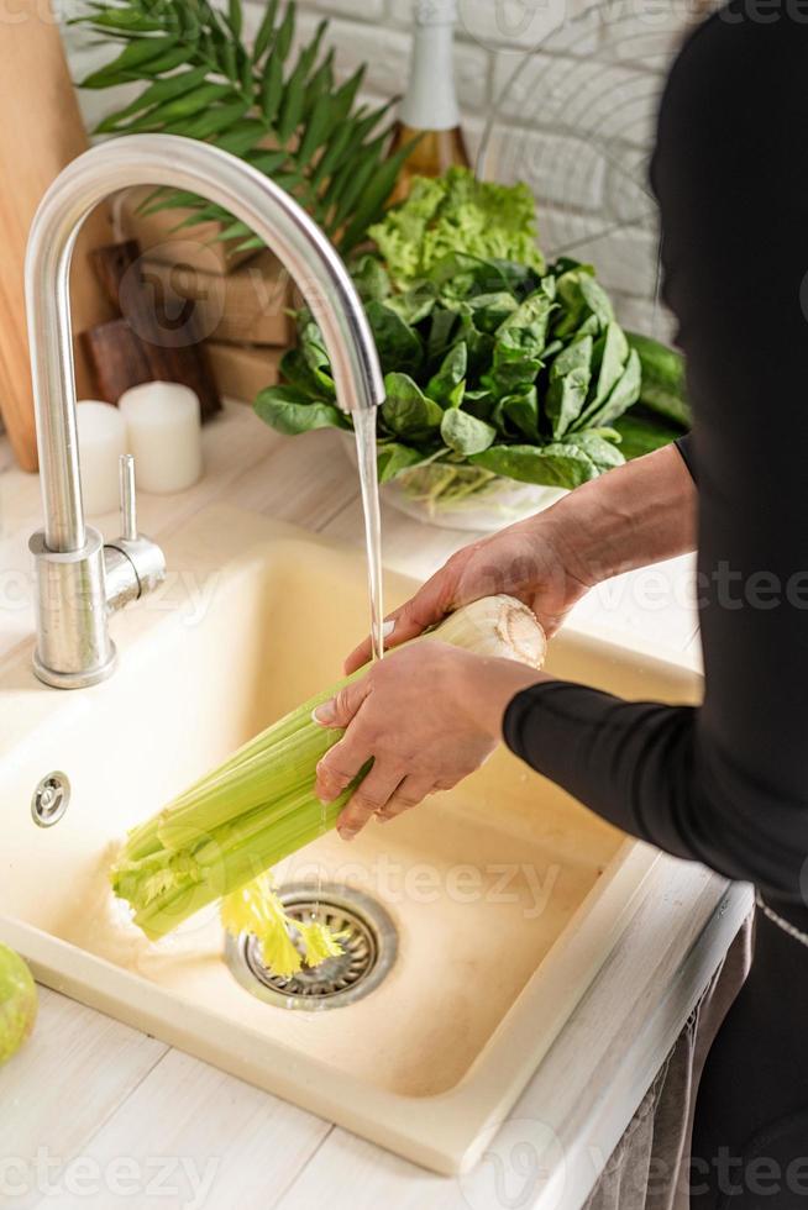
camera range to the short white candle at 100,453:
1.60 meters
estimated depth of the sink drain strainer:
1.46 meters
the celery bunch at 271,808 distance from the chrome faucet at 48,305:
0.34 meters
